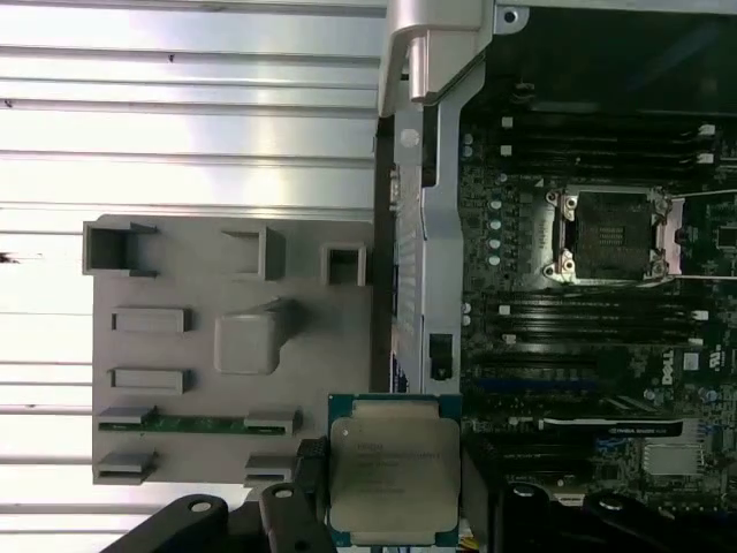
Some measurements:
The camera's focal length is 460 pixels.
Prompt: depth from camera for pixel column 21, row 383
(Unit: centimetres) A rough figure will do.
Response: I'd say 35cm.

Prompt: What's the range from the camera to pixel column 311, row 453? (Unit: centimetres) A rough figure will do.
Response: I'd say 14cm.

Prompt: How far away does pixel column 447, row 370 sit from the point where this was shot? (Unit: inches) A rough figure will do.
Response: Its depth is about 8in.

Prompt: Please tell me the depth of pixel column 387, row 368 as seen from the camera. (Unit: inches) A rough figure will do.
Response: Roughly 14in.

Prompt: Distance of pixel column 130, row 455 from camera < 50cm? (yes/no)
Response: yes

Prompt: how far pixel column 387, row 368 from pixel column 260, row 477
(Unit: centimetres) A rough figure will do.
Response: 12cm or so.

